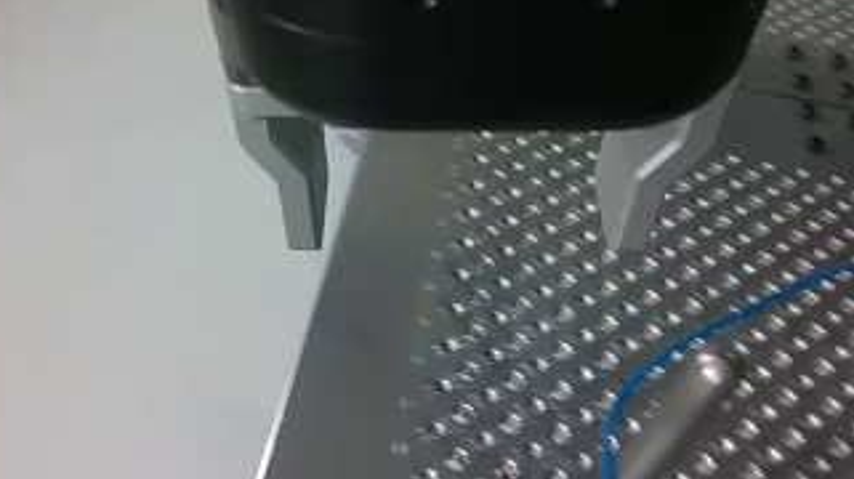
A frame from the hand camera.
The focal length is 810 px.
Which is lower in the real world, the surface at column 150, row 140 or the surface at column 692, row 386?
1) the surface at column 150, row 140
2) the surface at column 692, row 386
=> 1) the surface at column 150, row 140
